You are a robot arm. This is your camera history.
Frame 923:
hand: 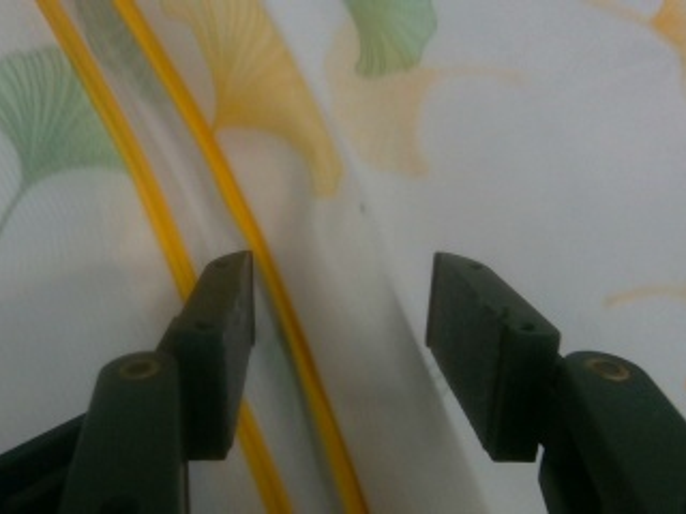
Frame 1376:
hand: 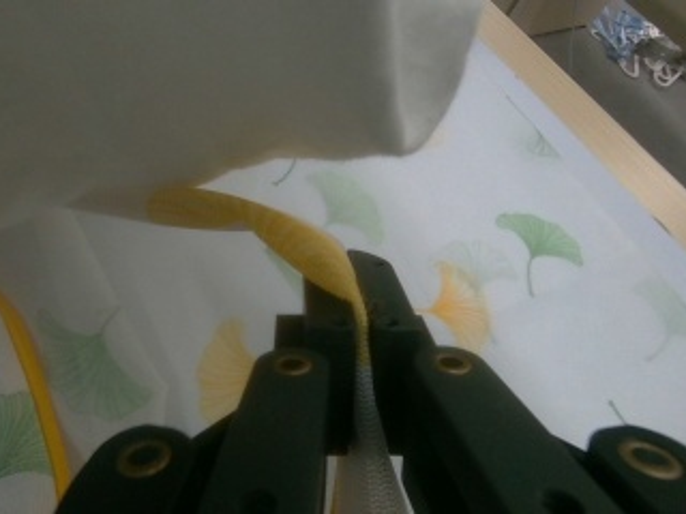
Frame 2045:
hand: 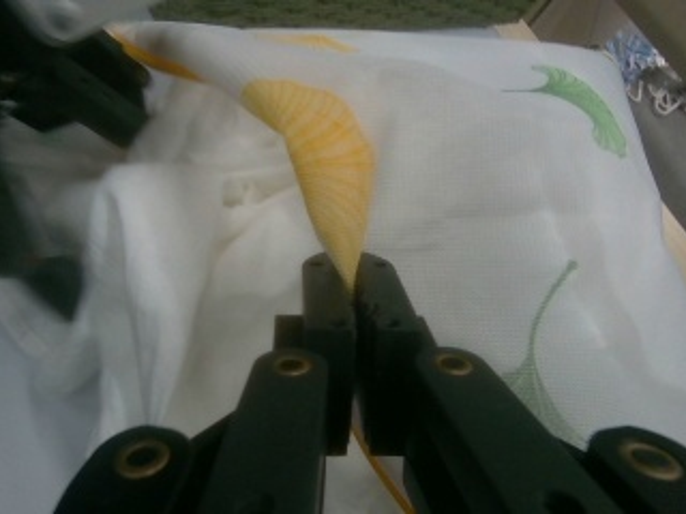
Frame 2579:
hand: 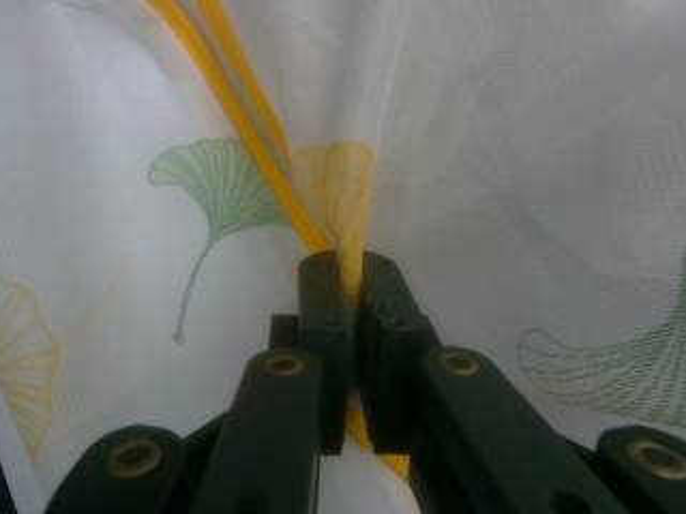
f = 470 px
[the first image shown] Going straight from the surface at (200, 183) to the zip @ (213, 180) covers 0.3 cm.
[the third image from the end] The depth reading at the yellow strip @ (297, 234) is 11.3 cm.
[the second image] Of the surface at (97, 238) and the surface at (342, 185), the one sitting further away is the surface at (342, 185).
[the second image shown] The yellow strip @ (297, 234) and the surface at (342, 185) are 15.1 cm apart.
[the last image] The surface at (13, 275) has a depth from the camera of 11.3 cm.
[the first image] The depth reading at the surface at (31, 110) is 9.8 cm.
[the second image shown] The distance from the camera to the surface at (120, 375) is 17.2 cm.
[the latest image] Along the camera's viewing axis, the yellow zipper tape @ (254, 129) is 12.8 cm out.
